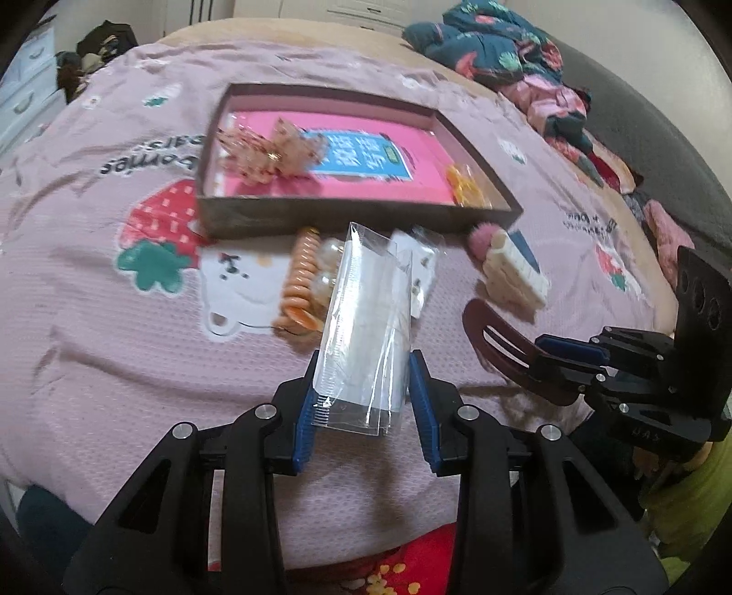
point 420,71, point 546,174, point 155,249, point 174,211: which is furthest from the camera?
point 420,71

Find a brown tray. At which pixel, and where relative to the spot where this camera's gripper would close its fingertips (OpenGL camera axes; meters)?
[347, 214], offset (-0.012, 0.089, -0.065)

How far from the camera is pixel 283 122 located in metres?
0.22

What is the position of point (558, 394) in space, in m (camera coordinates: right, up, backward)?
(0.129, -0.069, -0.147)

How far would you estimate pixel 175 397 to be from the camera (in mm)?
118

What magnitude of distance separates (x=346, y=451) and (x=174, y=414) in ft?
0.32

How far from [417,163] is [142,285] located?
0.30 metres

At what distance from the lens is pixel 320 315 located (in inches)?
6.57

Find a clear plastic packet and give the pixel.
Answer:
(366, 330)

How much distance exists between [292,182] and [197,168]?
3.50 inches

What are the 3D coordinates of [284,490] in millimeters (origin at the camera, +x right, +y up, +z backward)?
(-42, -104, -116)

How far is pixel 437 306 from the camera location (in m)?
0.20

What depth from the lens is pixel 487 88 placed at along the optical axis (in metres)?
0.90

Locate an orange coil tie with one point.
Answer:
(300,284)

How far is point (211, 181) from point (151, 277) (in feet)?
0.31

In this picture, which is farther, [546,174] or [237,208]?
[546,174]

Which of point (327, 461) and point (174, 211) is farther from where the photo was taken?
point (174, 211)

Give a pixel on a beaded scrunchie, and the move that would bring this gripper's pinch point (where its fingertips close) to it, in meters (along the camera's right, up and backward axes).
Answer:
[265,151], offset (-0.082, 0.151, -0.072)

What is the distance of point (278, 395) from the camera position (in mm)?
87

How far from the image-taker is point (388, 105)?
0.34m

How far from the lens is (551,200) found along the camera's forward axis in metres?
0.38
